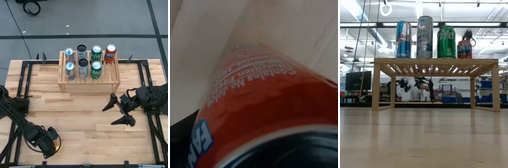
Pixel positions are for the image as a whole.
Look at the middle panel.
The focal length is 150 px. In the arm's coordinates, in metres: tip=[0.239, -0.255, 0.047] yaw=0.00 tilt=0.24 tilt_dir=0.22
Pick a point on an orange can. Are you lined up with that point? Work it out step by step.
Orange can: at (286, 112)
Going straight down, the gripper lands at: (246, 87)
Error right in the image ≈ -0.012 m (as if seen from straight overhead; perspective puts the point's pixel right of the landing spot)
Error up in the image ≈ 0.028 m (as if seen from straight overhead; perspective puts the point's pixel below the landing spot)
Image right, in the arm's axes = (cos(yaw), sin(yaw)) = (cos(0.00), sin(0.00)) = (1.000, 0.000)
Image up, in the arm's axes = (-sin(yaw), cos(yaw)) = (0.000, 1.000)
Move = error right × image right + error up × image up = -0.012 × (1.000, 0.000) + 0.028 × (0.000, 1.000) = (-0.012, 0.028) m
Goal = tip + move = (0.239, -0.255) + (-0.012, 0.028) = (0.227, -0.227) m
Distance to move = √((-0.012)² + 0.028²) = 0.030 m
Lined up (within 0.02 m)? 0.030 ≥ 0.02, so no
